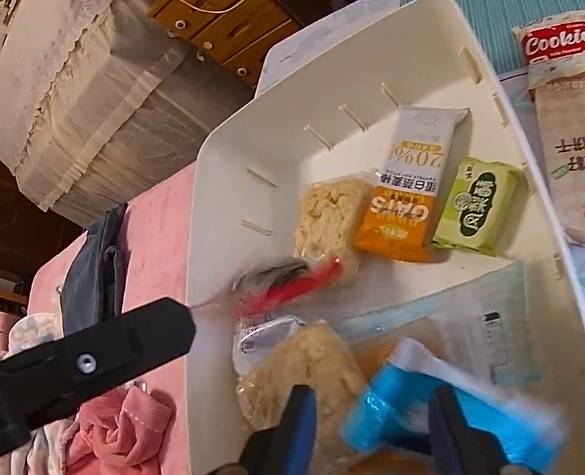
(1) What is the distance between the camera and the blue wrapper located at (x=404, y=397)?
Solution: 12.8 centimetres.
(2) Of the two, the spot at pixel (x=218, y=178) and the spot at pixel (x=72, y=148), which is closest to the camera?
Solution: The spot at pixel (x=218, y=178).
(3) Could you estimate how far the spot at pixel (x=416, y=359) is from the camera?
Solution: 14.1 centimetres.
